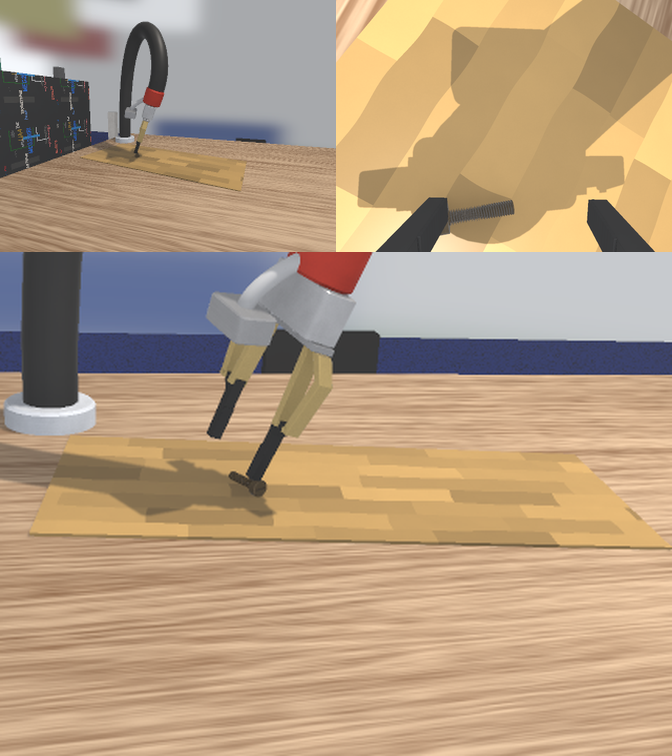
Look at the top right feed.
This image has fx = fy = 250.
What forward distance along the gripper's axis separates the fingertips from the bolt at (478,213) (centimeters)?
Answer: 1.0 cm
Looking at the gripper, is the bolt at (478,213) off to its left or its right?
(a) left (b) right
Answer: a
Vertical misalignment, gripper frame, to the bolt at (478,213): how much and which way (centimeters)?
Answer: 0.6 cm down
